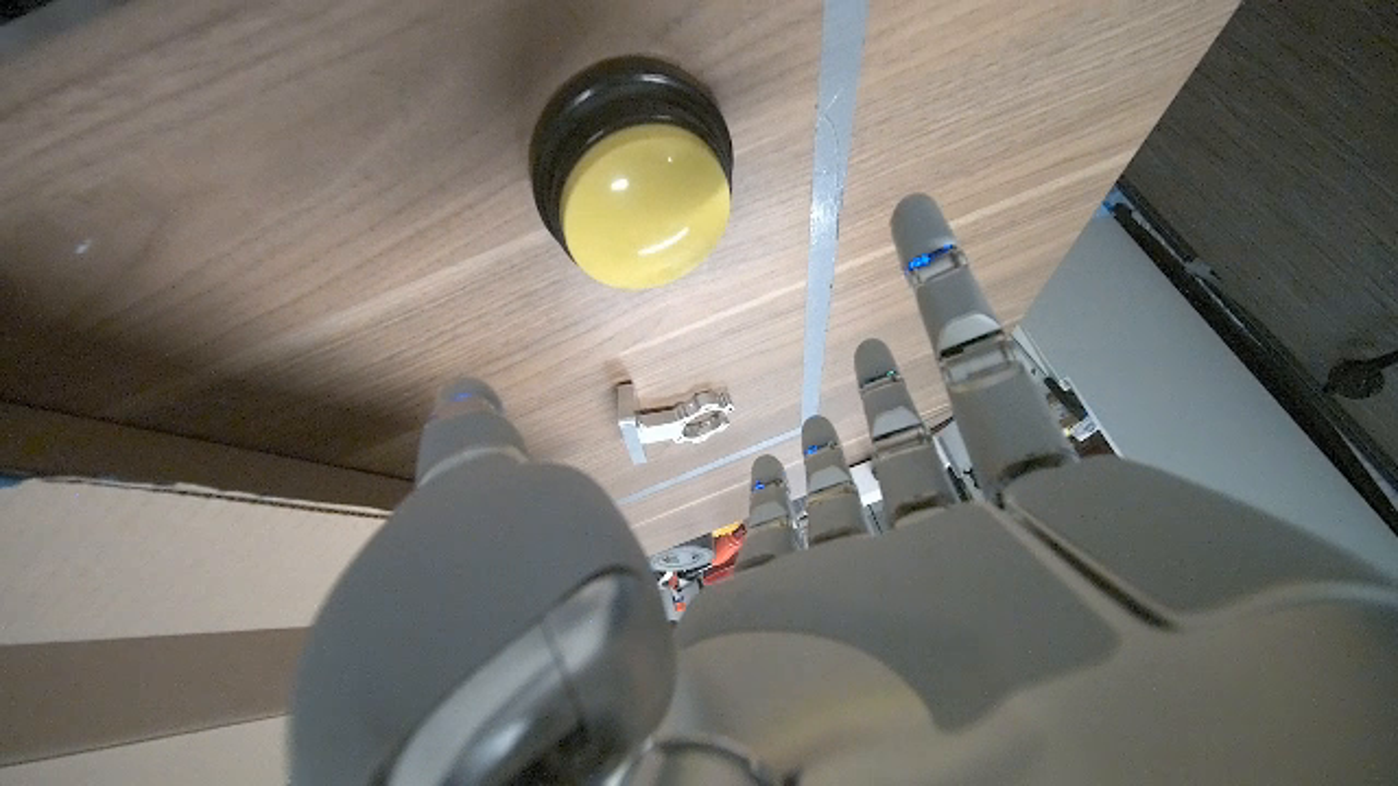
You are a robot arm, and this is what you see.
the yellow button width - 6.9 cm
